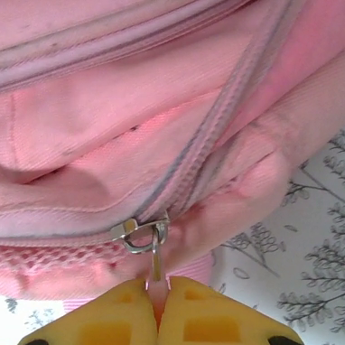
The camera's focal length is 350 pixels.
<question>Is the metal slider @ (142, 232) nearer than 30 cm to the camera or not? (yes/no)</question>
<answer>Yes.</answer>
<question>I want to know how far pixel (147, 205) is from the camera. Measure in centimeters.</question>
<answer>10.9 cm.</answer>
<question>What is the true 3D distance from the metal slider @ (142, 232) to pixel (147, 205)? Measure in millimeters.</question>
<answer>9 mm.</answer>
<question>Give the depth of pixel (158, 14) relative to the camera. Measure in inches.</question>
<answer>4.5 in.</answer>
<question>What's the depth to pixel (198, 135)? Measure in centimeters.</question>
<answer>11.0 cm.</answer>
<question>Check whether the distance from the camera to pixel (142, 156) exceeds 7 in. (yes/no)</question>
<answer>No.</answer>
